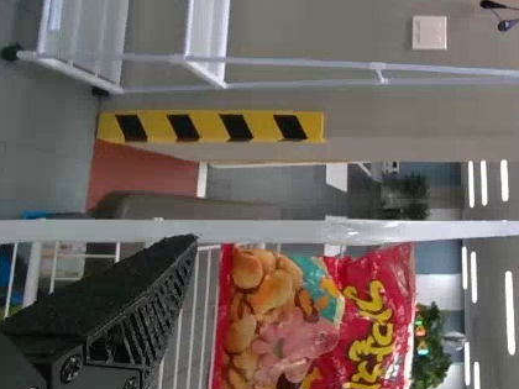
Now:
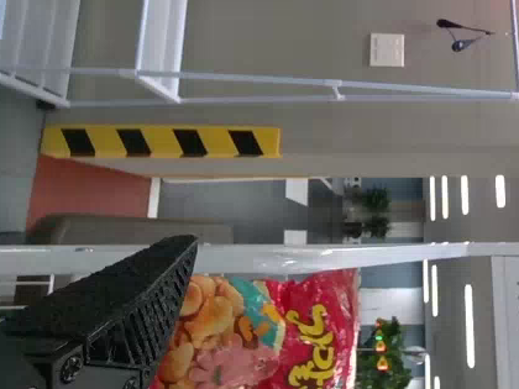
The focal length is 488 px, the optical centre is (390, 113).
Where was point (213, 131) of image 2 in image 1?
[258, 116]
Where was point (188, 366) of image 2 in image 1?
[251, 338]
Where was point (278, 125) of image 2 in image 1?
[322, 110]
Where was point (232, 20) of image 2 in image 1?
[275, 5]
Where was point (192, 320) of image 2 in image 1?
[253, 293]
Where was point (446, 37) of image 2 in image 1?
[491, 18]
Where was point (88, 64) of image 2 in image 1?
[139, 51]
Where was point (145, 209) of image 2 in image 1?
[194, 191]
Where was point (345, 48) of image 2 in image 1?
[387, 31]
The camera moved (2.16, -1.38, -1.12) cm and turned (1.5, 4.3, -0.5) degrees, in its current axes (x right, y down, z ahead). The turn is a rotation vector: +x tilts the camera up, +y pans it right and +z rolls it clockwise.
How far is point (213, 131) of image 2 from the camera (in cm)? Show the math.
In image 1: (258, 116)
Lens distortion: small
With the camera's turn undone = (258, 116) rotated by (-1.5, -4.3, 0.5) degrees = (218, 128)
Disparity in x = 218 - 213 = 5 px, too small to triangulate
Depth by eye ≈ 163.5 cm
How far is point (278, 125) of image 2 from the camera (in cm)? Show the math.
In image 1: (322, 110)
Lens distortion: small
With the camera's turn undone = (322, 110) rotated by (-1.5, -4.3, 0.5) degrees = (284, 122)
Disparity in x = 284 - 278 = 6 px, too small to triangulate
Depth by eye ≈ 164.6 cm
